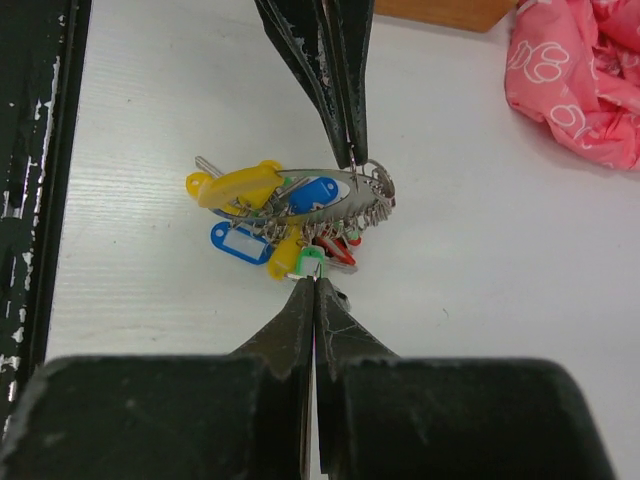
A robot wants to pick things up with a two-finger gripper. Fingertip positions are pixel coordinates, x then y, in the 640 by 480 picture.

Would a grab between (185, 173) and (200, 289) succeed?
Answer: No

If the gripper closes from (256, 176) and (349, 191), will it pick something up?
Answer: No

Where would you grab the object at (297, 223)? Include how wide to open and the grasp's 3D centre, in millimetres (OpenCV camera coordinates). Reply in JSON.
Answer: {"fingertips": [[326, 144], [361, 255]], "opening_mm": 64, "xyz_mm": [13, -23, 213]}

